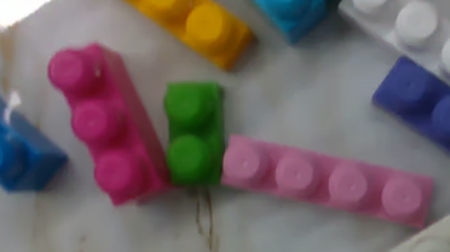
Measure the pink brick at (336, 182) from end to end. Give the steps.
Actual size ≈ 12.1 cm
Endpoints: (224, 158), (429, 203)
Size in pixels = √((429 − 224)² + (203 − 158)²) = 210 px
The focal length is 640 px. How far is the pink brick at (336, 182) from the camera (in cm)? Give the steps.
Distance = focal length × actual size ÷ size in pixels = 640 × 12.1 ÷ 210 = 36.9 cm
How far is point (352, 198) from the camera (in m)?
0.366
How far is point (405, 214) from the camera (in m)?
0.367
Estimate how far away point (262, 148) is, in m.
0.375
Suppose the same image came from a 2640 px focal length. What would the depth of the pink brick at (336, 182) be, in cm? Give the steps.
Distance = focal length × actual size ÷ size in pixels = 2640 × 12.1 ÷ 210 = 152.1 cm
